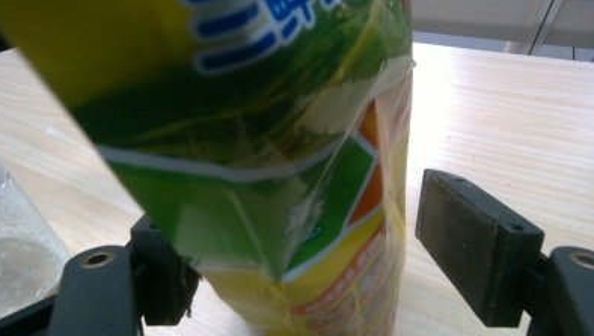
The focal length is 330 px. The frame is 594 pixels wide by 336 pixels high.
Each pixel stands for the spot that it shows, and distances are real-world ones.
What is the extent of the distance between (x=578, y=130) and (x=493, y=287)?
275mm

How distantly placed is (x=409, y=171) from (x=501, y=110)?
127mm

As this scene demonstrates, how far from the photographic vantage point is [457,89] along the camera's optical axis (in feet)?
1.07

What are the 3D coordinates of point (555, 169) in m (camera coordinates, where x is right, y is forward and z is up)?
(0.181, 0.233, -0.001)

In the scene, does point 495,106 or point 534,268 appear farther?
point 495,106

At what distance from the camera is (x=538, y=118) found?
28.2cm

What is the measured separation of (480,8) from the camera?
1.32 metres

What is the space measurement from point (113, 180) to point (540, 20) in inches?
61.28

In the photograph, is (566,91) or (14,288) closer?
(14,288)

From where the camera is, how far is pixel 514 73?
34.8 cm

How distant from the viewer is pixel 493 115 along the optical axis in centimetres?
28.8

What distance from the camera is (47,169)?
25.7cm

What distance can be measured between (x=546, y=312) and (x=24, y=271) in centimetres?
20.1

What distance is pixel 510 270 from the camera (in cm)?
6.8

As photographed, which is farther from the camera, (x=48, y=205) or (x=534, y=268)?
(x=48, y=205)

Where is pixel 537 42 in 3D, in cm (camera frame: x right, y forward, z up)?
(93.0, 128.6, 48.5)

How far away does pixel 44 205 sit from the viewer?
226mm
